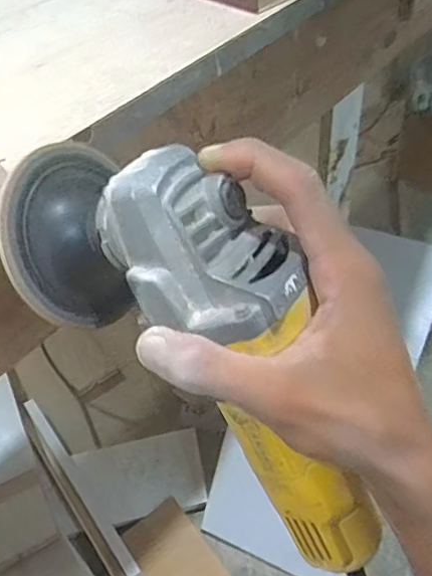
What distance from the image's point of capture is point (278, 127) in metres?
0.629

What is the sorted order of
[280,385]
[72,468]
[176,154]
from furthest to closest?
1. [72,468]
2. [176,154]
3. [280,385]

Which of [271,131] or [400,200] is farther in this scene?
[400,200]

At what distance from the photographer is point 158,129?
0.479 metres

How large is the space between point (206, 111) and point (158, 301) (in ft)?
1.083

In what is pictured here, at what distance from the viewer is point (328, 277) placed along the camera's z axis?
0.766 ft

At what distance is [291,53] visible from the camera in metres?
0.588

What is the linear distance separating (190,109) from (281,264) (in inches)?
12.01

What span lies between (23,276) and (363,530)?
228mm

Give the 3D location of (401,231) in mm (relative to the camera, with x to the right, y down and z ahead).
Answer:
(509, -151, 1559)

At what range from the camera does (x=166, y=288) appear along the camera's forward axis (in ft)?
0.746

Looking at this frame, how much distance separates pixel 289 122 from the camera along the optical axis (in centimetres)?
64.4

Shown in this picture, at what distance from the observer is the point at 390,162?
63.64 inches

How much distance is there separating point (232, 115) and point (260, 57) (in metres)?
0.058

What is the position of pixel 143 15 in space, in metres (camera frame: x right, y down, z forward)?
(-0.053, -0.198, 0.436)

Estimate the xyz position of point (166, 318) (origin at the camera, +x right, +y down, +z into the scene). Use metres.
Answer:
(-0.021, 0.013, 0.233)

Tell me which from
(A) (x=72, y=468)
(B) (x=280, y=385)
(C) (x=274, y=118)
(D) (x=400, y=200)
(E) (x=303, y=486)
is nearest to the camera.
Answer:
(B) (x=280, y=385)

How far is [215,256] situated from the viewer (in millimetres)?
242

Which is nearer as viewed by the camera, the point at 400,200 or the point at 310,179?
the point at 310,179

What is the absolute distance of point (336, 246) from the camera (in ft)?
0.760

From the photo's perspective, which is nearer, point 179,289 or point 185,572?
point 179,289

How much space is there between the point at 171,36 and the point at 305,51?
258 mm

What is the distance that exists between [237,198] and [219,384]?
0.262ft
